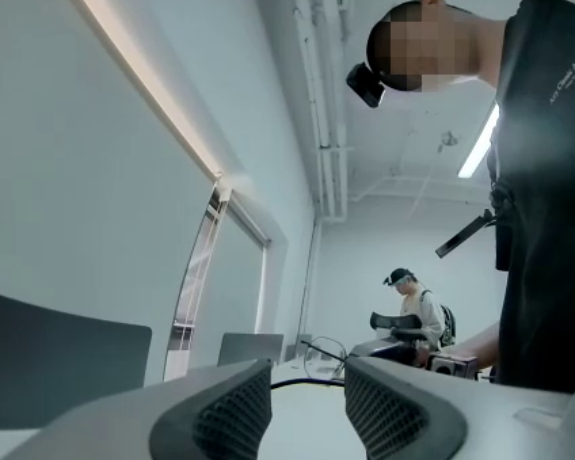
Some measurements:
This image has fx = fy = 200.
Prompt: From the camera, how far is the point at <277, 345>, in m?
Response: 1.23 m

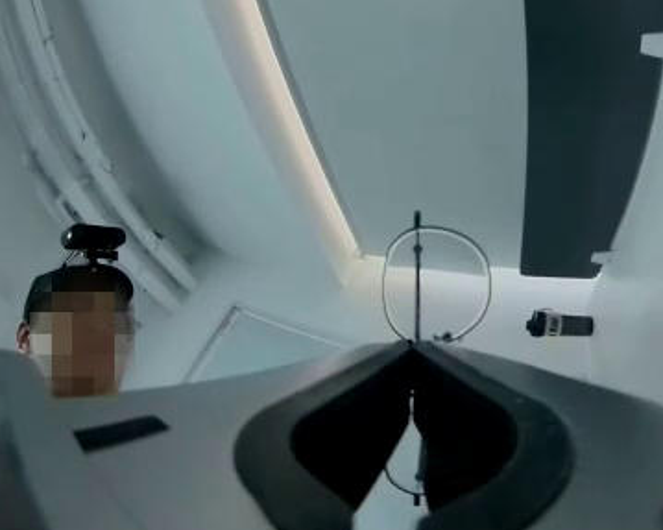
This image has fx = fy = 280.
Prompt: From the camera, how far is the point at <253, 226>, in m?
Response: 1.24 m

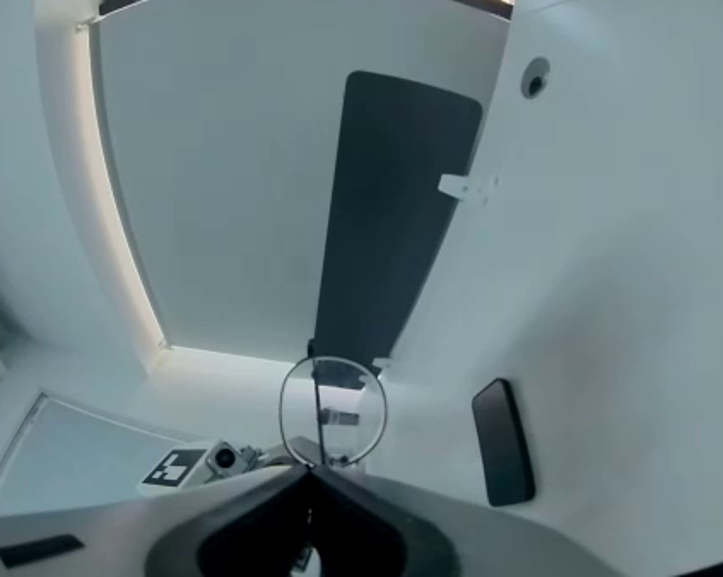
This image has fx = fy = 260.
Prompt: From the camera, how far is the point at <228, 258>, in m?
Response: 0.69 m

